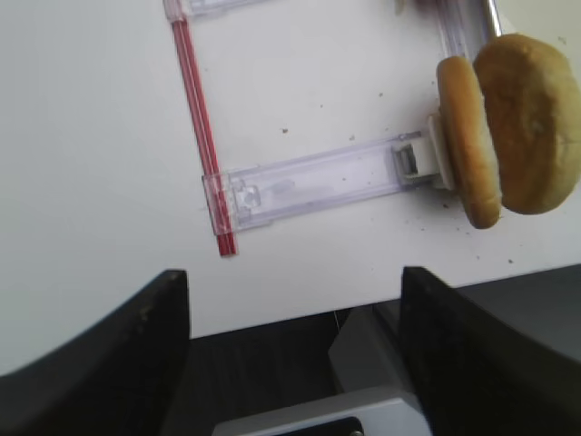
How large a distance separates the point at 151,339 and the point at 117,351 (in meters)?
0.015

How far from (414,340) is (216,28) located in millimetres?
242

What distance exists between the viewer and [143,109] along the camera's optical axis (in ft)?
0.943

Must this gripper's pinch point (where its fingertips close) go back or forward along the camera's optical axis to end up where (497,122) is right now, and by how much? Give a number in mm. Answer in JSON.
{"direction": "forward", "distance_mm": 105}

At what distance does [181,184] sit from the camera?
286 mm

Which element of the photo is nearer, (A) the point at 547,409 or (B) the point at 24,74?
(A) the point at 547,409

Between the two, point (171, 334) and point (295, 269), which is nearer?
point (171, 334)

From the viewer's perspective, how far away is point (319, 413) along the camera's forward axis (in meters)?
0.262

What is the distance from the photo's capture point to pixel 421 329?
0.335 feet

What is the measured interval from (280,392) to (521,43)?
0.926 metres

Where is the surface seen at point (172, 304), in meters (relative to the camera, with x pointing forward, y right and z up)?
(0.105, -0.028, -0.025)

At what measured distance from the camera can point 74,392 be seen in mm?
63

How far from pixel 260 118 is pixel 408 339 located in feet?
0.657

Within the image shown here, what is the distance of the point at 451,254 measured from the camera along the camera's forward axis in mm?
281

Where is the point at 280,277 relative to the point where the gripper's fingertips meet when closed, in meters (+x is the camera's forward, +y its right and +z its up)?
(0.164, -0.008, -0.024)

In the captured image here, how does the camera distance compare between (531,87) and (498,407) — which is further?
(531,87)

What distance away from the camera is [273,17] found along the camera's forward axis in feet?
0.936

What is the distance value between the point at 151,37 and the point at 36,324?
19.9 centimetres

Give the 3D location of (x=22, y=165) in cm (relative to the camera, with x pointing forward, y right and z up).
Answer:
(29.0, -17.4, 2.0)

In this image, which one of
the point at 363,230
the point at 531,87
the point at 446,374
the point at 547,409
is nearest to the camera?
the point at 547,409

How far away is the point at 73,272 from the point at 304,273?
149 mm

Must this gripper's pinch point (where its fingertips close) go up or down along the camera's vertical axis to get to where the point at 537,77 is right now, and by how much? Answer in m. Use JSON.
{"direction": "up", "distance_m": 0.078}

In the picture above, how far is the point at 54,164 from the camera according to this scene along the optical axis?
289mm

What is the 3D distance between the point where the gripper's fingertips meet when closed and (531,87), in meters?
0.147

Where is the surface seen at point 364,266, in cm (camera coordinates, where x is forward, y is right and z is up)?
(28.3, 4.6, -4.4)

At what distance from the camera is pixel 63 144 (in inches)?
11.38

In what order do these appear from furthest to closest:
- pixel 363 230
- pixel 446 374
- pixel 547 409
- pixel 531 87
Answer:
pixel 363 230, pixel 531 87, pixel 446 374, pixel 547 409
